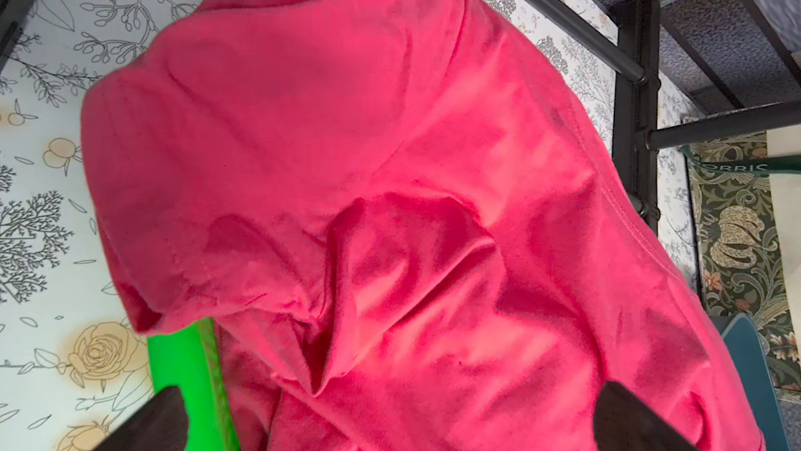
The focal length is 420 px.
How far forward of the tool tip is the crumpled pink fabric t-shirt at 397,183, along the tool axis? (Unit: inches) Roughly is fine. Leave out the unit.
5

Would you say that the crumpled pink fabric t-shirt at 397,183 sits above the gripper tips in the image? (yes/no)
yes

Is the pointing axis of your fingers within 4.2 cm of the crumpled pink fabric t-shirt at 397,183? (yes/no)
yes

